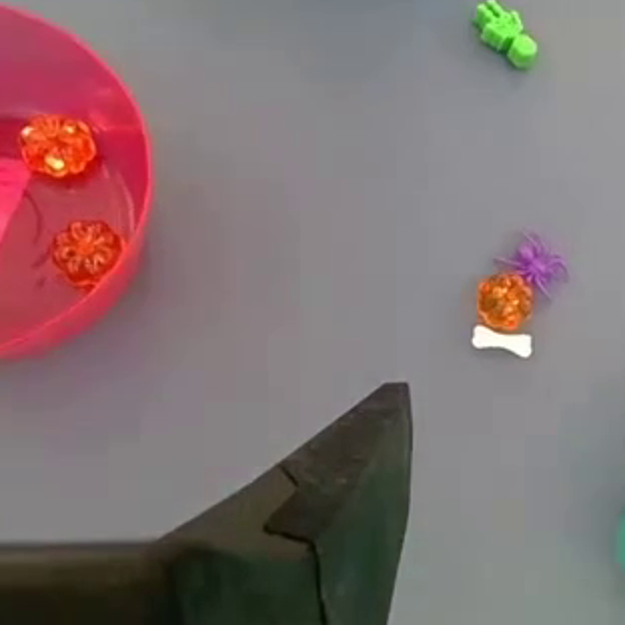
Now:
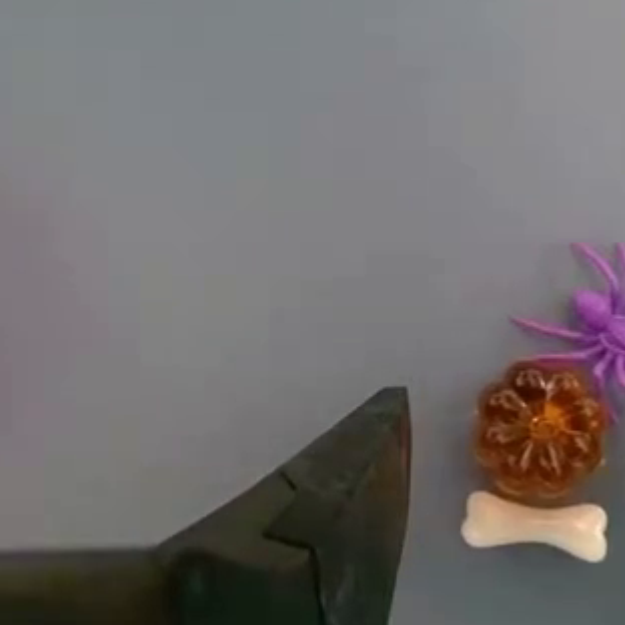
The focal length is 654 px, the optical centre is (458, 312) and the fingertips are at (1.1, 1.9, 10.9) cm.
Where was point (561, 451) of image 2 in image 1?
[513, 309]
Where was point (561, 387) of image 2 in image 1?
[515, 282]
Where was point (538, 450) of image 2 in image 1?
[505, 306]
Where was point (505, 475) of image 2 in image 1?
[490, 317]
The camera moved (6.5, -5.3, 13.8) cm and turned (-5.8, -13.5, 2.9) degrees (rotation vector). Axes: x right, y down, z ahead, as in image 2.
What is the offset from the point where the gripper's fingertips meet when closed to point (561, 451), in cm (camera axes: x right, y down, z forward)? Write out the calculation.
Match in image 1: (513, 309)
Lens distortion: small
With the camera's turn undone = (513, 309) rotated by (5.8, 13.5, -2.9) degrees = (673, 233)
Disparity in y = 233 - 451 = -218 px
Pixels from centre = 233 - 312 = -79 px
Depth = (focal length × move down - pixels from centre × move ahead) / disparity = (654 × (-5.3) - (-79) × 13.8) / (-218) = (-3466.2 - (-1090.2)) / (-218) = -2376 / (-218) = 10.9 cm
Right of the camera = (x - centre x) × depth / focal length = (561 - 458) × 10.9 / 654 = 1.7 cm
Down from the camera = (y - centre y) × depth / focal length = (451 - 312) × 10.9 / 654 = 2.3 cm
From the fingertips = (right, down, depth) - fingertips = (1.7, 2.3, 10.9) - (1.1, 1.9, 10.9) = (0.6, 0.4, 0.0) cm
Between the fingers? yes
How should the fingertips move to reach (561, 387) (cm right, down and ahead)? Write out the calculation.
Match in image 1: (515, 282)
Lens distortion: small
With the camera's turn undone = (515, 282) rotated by (5.8, 13.5, -2.9) degrees = (675, 204)
Disparity in y = 204 - 387 = -183 px
Pixels from centre = 204 - 312 = -108 px
Depth = (focal length × move down - pixels from centre × move ahead) / disparity = (654 × (-5.3) - (-108) × 13.8) / (-183) = (-3466.2 - (-1490.4)) / (-183) = -1975.8 / (-183) = 10.8 cm
Right of the camera = (x - centre x) × depth / focal length = (561 - 458) × 10.8 / 654 = 1.7 cm
Down from the camera = (y - centre y) × depth / focal length = (387 - 312) × 10.8 / 654 = 1.2 cm
From the fingertips = (right, down, depth) - fingertips = (1.7, 1.2, 10.8) - (1.1, 1.9, 10.9) = (0.6, -0.7, -0.1) cm
Between the fingers? yes
